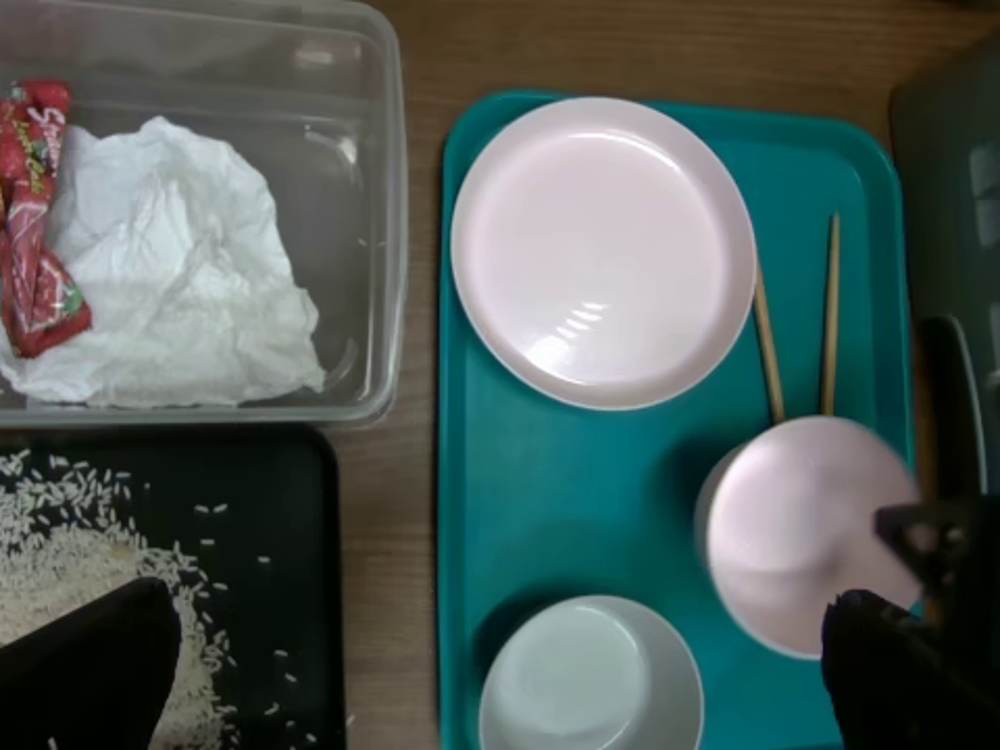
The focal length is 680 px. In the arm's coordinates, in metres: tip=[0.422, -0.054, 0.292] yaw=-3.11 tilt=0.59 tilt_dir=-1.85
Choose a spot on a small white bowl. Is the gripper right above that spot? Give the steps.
Small white bowl: pixel (592, 686)
Spot straight below the gripper: (395, 488)
Offset right in the image ≈ 0.115 m
Offset up in the image ≈ -0.113 m
Image right, in the arm's axes = (cos(yaw), sin(yaw)) = (cos(-3.11), sin(-3.11)) = (-1.000, -0.032)
Image up, in the arm's axes = (-sin(yaw), cos(yaw)) = (0.032, -1.000)
Move = offset right · image right + offset up · image up = 0.115 · (-1.000, -0.032) + (-0.113) · (0.032, -1.000) = (-0.119, 0.109) m
New position = tip + move = (0.422, -0.054) + (-0.119, 0.109) = (0.303, 0.055) m
Length of the move = √((-0.119)² + 0.109²) = 0.161 m
Lined up (within 0.02 m)? 0.161 ≥ 0.02, so no
